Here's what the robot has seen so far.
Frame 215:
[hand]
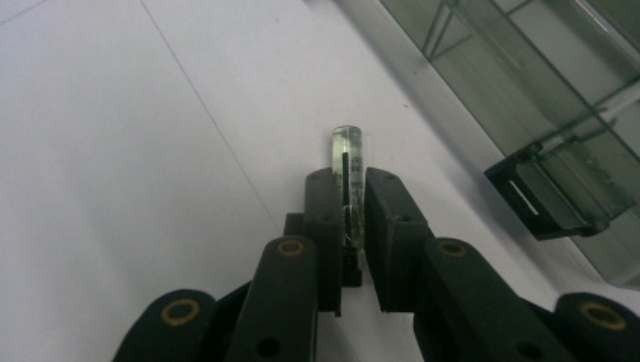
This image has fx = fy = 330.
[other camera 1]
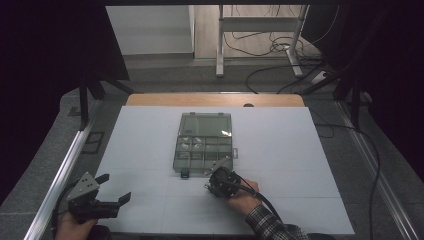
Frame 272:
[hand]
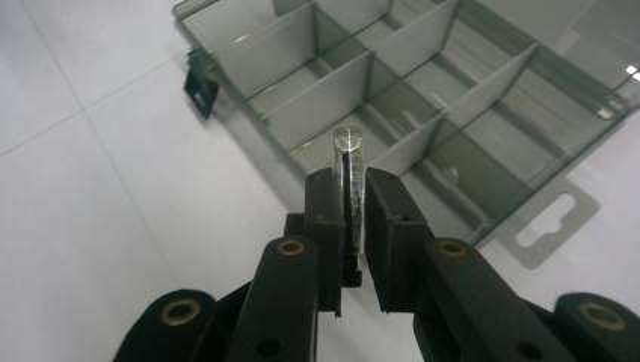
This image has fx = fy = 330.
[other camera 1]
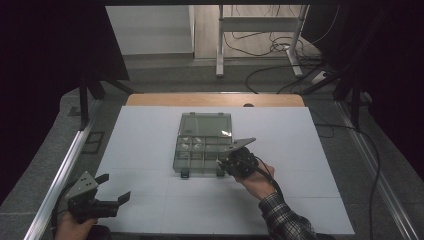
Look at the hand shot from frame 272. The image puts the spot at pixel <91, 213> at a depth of 18.0 cm.
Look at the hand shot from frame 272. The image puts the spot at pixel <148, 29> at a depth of 23.6 cm.
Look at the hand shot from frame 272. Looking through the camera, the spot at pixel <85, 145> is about 19.9 cm away.
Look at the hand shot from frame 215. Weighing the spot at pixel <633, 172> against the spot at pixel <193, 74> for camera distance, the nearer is the spot at pixel <633, 172>.
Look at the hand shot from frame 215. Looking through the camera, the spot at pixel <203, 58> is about 12.8 cm away.
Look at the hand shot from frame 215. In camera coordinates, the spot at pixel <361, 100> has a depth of 12.1 cm.
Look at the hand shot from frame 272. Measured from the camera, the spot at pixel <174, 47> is 22.7 cm away.
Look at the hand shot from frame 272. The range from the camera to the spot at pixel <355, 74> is 16.7 cm.
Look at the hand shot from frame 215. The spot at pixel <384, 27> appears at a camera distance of 12.7 cm.
